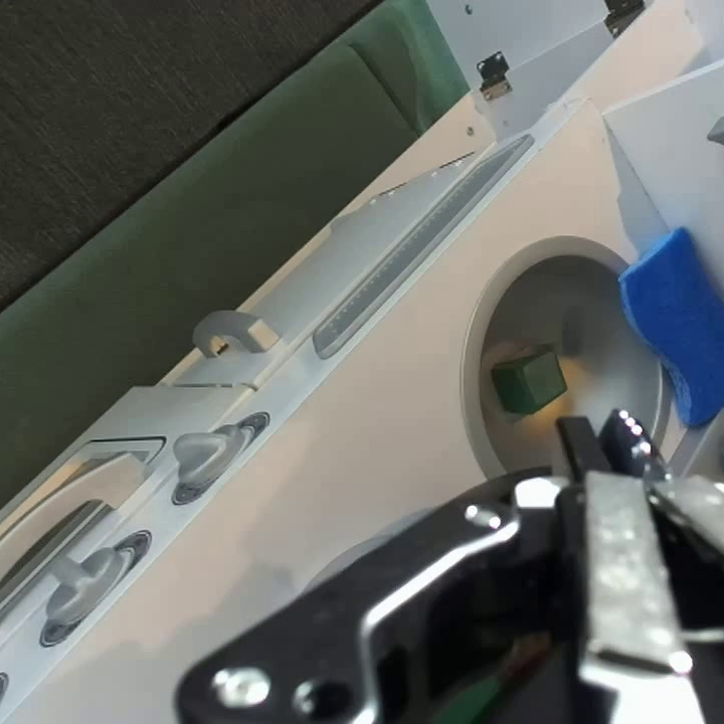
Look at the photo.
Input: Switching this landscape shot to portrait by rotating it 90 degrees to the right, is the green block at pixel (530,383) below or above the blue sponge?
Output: Above.
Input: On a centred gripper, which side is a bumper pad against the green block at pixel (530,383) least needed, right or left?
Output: Left.
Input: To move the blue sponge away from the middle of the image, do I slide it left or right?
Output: Right.
